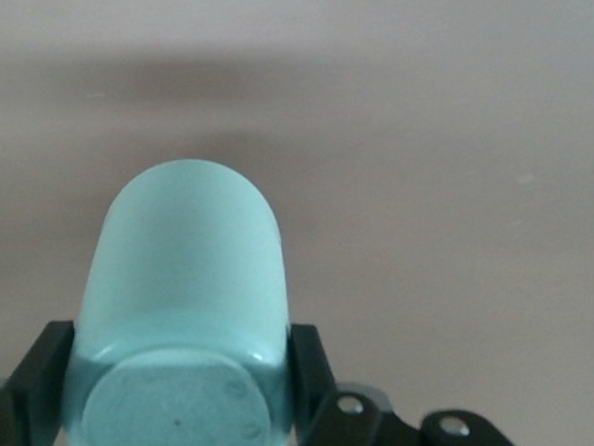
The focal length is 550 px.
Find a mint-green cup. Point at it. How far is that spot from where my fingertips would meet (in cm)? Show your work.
Where the fingertips would meet: pixel (185, 350), depth: about 16.4 cm
Mint-green cup: pixel (179, 396), depth: about 12.6 cm
Ahead = object depth - fingertip depth = 12.6 - 16.4 = -3.8 cm
Right of the fingertips: about 0.1 cm
Down from the fingertips: about -0.3 cm
Total distance = sqrt(ahead^2 + right^2 + down^2) = sqrt((-3.8)^2 + 0.1^2 + (-0.3)^2) = 3.8 cm
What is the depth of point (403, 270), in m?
0.374
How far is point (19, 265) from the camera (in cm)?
36.0
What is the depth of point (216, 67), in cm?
33.6
